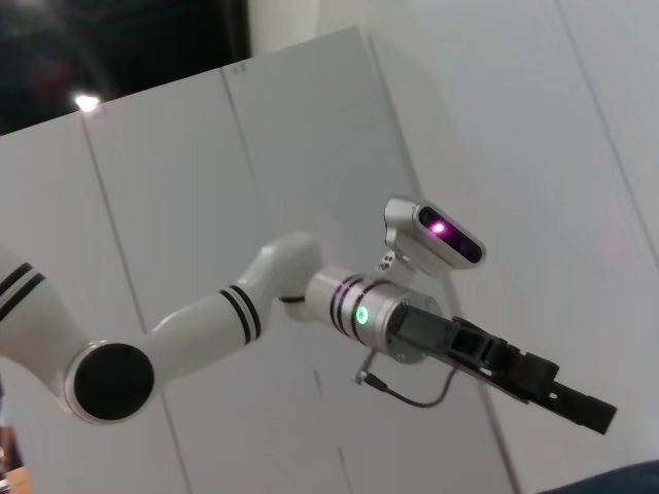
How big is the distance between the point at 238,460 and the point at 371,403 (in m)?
0.336

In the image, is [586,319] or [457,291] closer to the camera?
[586,319]

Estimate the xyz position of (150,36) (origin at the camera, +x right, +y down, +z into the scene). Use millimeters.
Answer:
(-1327, -1522, 4490)

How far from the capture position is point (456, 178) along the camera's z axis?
3.940 ft

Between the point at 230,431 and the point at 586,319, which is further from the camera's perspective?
the point at 230,431

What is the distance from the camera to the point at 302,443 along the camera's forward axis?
1.473 metres

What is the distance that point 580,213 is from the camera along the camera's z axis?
0.820m

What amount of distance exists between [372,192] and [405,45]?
0.396 metres

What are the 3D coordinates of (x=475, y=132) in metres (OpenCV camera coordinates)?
(0.237, -0.200, 1.069)

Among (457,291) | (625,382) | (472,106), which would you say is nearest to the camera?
(625,382)

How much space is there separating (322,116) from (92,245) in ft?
2.181

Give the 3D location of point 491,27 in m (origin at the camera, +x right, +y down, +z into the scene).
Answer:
(0.226, -0.324, 0.914)

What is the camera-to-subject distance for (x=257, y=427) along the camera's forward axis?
1478mm

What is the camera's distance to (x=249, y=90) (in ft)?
5.357

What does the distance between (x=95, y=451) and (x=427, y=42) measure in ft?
3.731

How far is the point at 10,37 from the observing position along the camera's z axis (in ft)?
13.524

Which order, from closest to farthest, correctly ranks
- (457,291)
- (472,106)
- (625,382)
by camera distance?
(625,382)
(472,106)
(457,291)

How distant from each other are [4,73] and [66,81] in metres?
0.402

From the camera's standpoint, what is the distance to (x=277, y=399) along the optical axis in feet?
4.898

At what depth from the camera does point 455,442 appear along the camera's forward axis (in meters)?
1.472

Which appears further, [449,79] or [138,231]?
[138,231]

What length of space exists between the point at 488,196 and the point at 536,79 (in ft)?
0.945

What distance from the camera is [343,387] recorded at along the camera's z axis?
4.915ft
